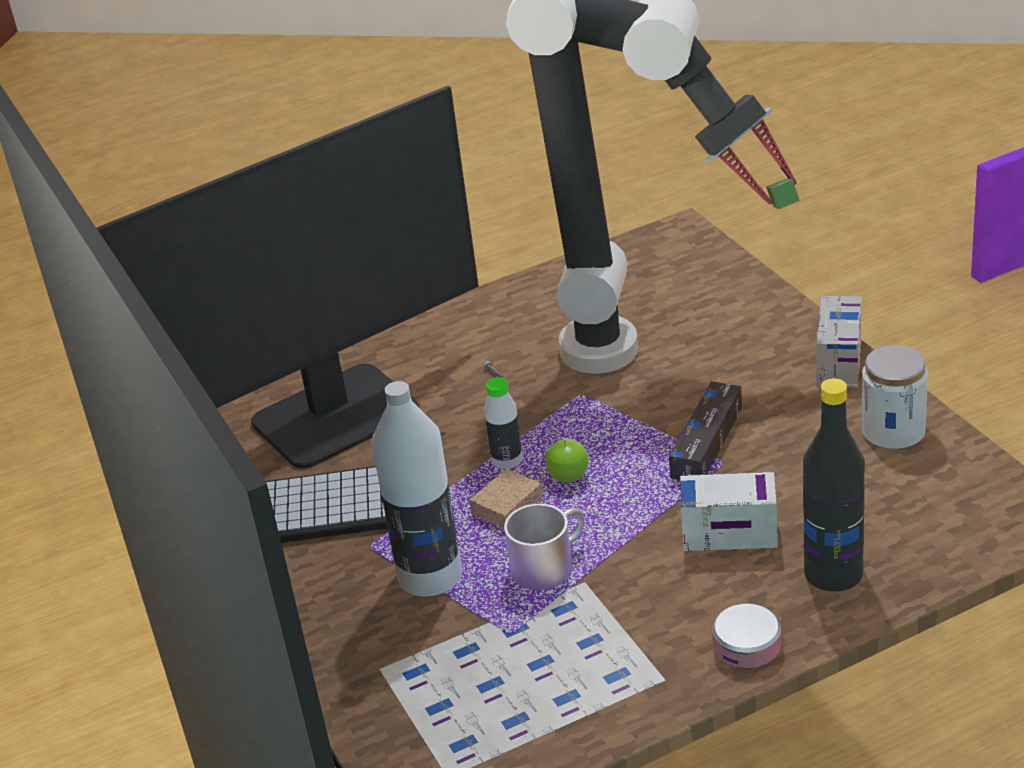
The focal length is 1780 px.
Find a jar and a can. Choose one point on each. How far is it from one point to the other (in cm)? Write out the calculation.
Jar: pixel (894, 397), depth ≈ 244.0 cm
Can: pixel (746, 636), depth ≈ 218.5 cm
Gap in the image plane ≈ 37.6 cm
Depth gap = 244.0 - 218.5 = 25.5 cm
Total distance = sqrt(gap in the image plane^2 + depth gap^2) = sqrt(37.6^2 + 25.5^2) = 45.4 cm
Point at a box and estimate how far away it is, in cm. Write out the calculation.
Pixel: (706, 430)
Edges: (688, 423), (723, 442)
Size in pixels = sqrt((723 - 688)^2 + (442 - 423)^2) = 40 px
Physical size ≈ 5.7 cm
Distance from the camera = focal length * physical size / size in pixels = 1780 * 5.7 / 40 = 253.7 cm
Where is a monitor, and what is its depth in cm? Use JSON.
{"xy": [309, 268], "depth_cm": 254.4}
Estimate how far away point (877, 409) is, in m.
2.465
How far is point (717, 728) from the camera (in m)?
2.147
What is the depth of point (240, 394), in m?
2.574
